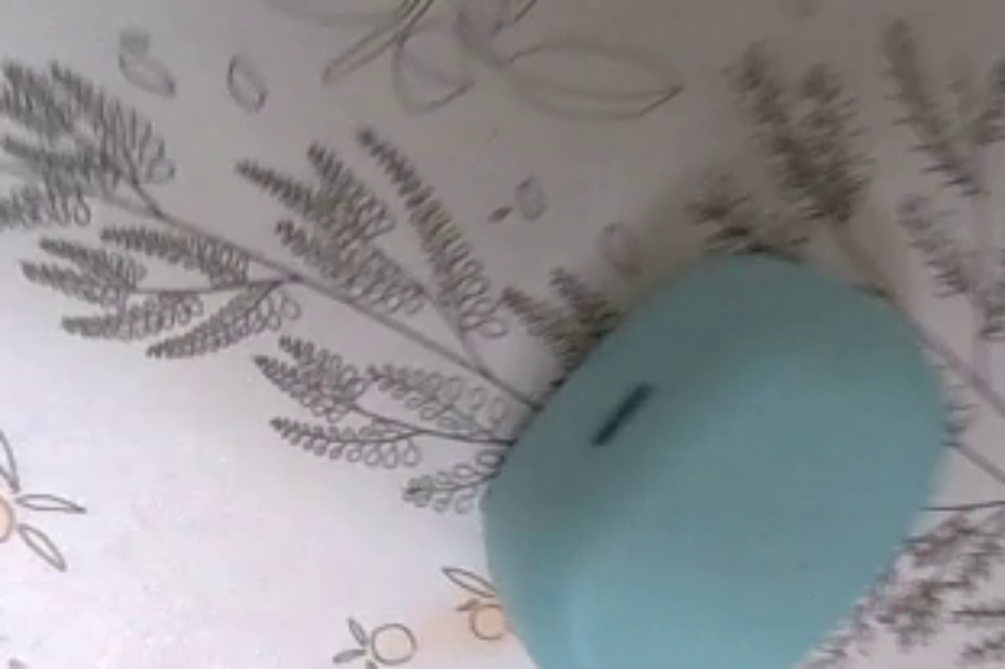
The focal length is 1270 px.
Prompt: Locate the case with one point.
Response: (719, 483)

